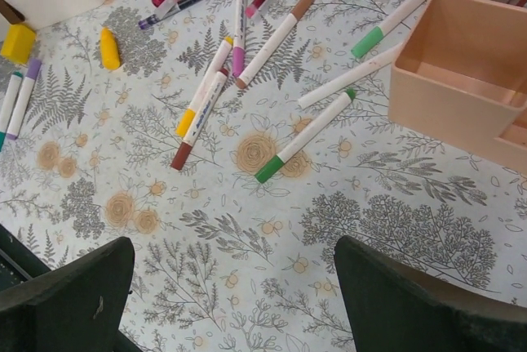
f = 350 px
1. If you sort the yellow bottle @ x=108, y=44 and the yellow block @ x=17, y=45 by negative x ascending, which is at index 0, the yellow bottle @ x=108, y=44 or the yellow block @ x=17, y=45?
the yellow bottle
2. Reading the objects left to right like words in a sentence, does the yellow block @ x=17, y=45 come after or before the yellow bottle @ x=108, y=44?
before
